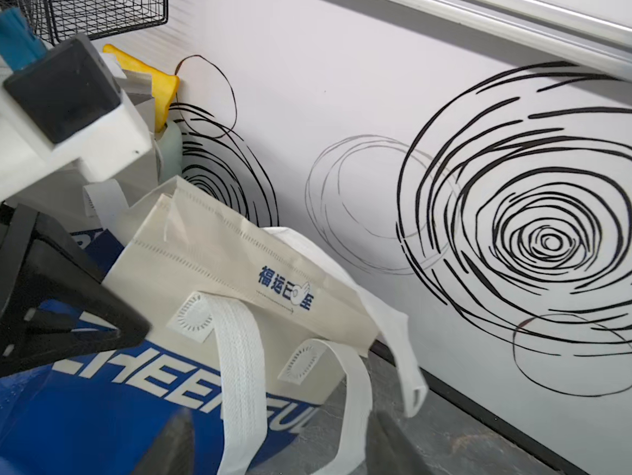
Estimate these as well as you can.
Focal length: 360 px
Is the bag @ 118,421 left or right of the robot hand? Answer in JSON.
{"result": "left"}
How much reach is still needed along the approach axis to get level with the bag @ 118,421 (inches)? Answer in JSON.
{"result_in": 3.8}
